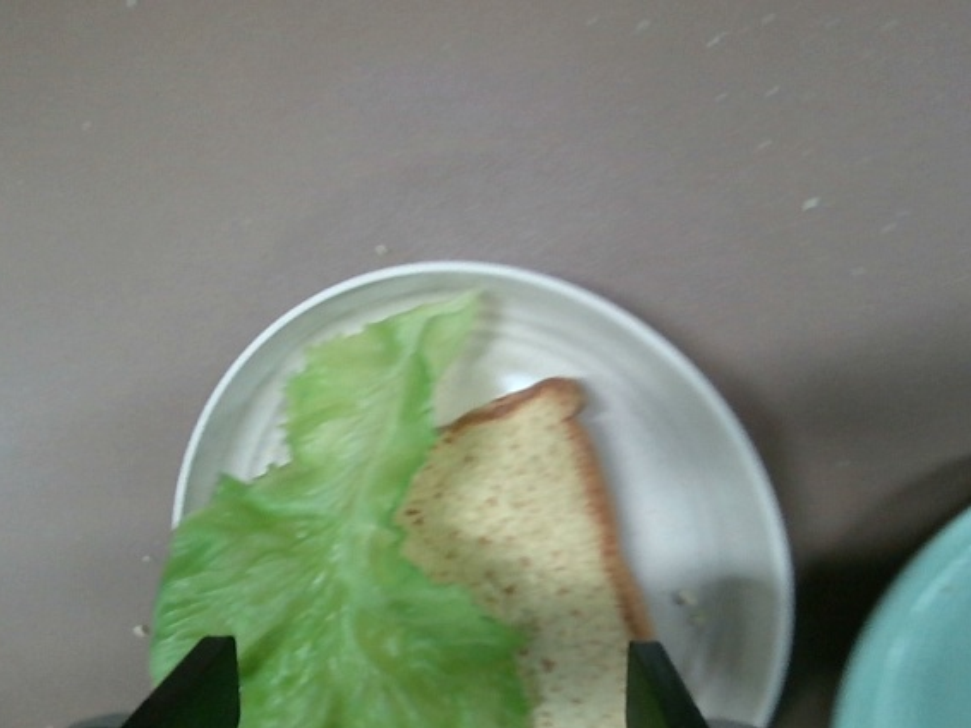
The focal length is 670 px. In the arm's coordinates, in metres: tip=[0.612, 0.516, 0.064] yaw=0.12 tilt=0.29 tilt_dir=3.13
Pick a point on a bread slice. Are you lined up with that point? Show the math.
Bread slice: at (506, 515)
Going straight down, the gripper lands at: (462, 627)
Error right in the image ≈ 0.006 m
Error up in the image ≈ 0.025 m
Image right, in the arm's axes = (cos(yaw), sin(yaw)) = (cos(0.12), sin(0.12)) = (0.993, 0.120)
Image up, in the arm's axes = (-sin(yaw), cos(yaw)) = (-0.120, 0.993)
Move = error right × image right + error up × image up = 0.006 × (0.993, 0.120) + 0.025 × (-0.120, 0.993) = (0.003, 0.026) m
Target = tip + move = (0.612, 0.516) + (0.003, 0.026) = (0.615, 0.542) m
Distance to move = √(0.003² + 0.026²) = 0.026 m
Lined up (within 0.02 m)? 0.026 ≥ 0.02, so no
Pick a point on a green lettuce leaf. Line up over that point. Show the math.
Green lettuce leaf: at (385, 699)
Going straight down, the gripper lands at: (462, 627)
Error right in the image ≈ -0.018 m
Error up in the image ≈ -0.017 m
Image right, in the arm's axes = (cos(yaw), sin(yaw)) = (cos(0.12), sin(0.12)) = (0.993, 0.120)
Image up, in the arm's axes = (-sin(yaw), cos(yaw)) = (-0.120, 0.993)
Move = error right × image right + error up × image up = -0.018 × (0.993, 0.120) + (-0.017) × (-0.120, 0.993) = (-0.016, -0.019) m
Target = tip + move = (0.612, 0.516) + (-0.016, -0.019) = (0.596, 0.497) m
Distance to move = √((-0.016)² + (-0.019)²) = 0.025 m
Lined up already (within 0.02 m)? 0.025 ≥ 0.02, so no
